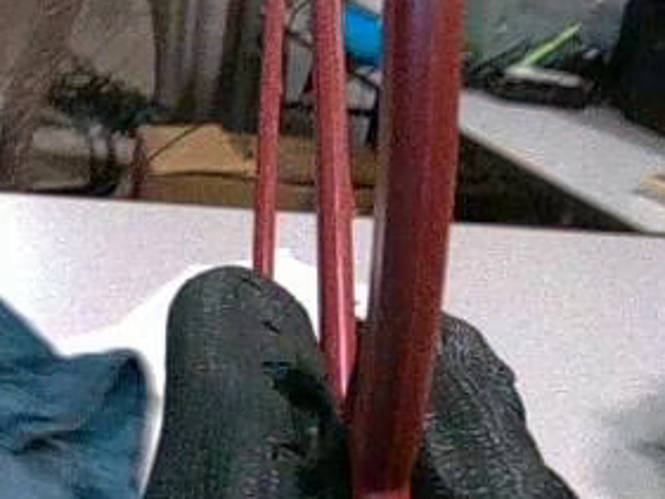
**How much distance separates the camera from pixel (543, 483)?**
6.8 centimeters

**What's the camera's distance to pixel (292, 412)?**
7.0 centimeters

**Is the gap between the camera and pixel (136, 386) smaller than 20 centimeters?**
no

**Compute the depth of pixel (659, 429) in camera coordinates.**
52.1 centimeters

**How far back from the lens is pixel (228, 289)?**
8.9 centimeters

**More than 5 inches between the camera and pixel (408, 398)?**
no

